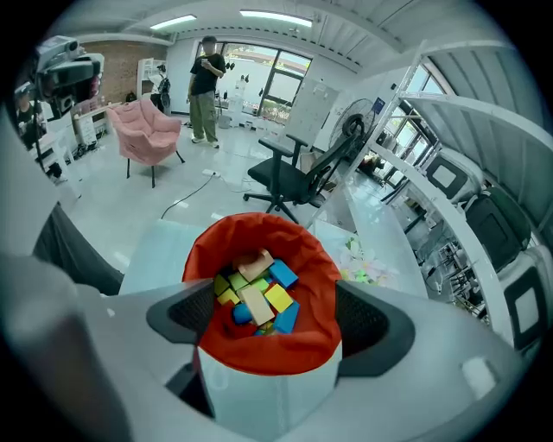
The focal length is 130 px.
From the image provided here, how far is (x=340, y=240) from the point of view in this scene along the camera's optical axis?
118.7 centimetres

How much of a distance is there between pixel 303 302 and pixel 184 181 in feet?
5.281

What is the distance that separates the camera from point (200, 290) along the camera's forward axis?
6.4 cm

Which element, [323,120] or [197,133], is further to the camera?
[323,120]

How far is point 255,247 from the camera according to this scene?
21.0 centimetres

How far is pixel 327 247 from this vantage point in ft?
3.536

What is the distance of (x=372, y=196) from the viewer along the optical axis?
1002 mm

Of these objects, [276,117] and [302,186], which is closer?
[302,186]

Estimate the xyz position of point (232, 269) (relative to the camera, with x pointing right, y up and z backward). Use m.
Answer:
(-0.083, -0.098, -0.229)

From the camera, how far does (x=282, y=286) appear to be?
210mm

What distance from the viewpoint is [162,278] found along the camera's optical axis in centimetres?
21.7

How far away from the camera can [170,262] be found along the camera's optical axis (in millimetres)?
245

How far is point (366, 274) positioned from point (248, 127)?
4.183 meters

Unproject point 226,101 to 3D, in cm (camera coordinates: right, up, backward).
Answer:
(-145.3, 349.0, -294.3)

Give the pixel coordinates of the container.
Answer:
(259, 355)

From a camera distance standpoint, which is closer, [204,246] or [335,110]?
[204,246]

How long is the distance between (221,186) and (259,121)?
2747mm

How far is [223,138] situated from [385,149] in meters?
2.791
